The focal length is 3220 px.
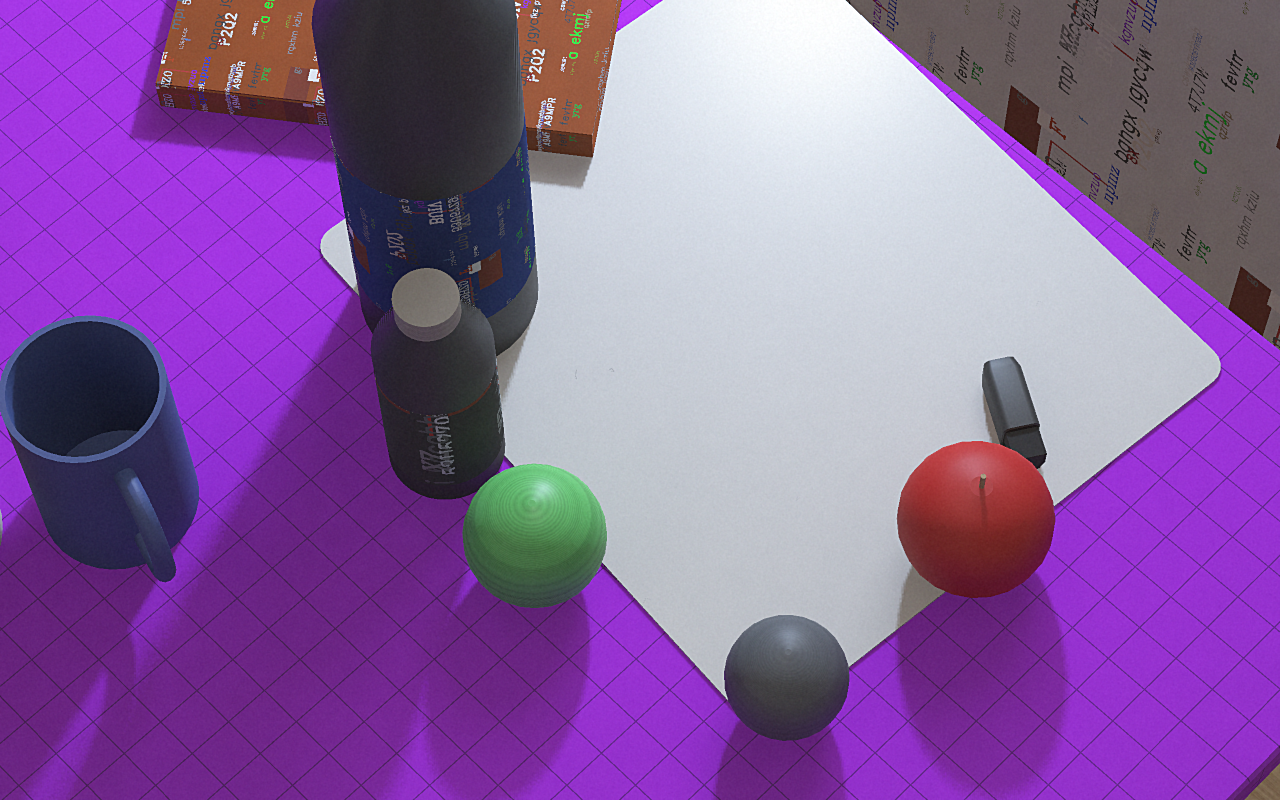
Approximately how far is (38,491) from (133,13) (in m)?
0.315

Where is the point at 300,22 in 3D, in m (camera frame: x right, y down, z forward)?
(-0.173, -0.192, 1.639)

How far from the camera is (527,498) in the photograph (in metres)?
1.455

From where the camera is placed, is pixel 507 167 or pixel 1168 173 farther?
pixel 1168 173

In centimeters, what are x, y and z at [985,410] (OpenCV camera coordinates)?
(16.6, 0.5, 154.9)

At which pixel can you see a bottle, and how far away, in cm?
[438,388], 143.9 cm

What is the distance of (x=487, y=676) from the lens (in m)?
1.488

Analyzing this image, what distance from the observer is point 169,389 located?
1449 mm

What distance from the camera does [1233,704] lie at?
58.13 inches

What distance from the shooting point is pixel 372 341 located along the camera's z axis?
57.31 inches

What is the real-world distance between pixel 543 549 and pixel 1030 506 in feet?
0.726

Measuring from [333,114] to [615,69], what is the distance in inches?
10.78

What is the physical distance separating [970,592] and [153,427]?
37.7 cm

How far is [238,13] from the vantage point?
1642 mm

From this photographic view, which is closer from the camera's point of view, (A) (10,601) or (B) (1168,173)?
(A) (10,601)

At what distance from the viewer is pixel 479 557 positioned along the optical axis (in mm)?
1463

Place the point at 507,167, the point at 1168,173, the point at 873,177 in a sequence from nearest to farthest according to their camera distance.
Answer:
the point at 507,167
the point at 873,177
the point at 1168,173

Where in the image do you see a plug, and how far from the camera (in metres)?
(1013, 409), 1.527 metres

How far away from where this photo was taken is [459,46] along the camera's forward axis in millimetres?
1352
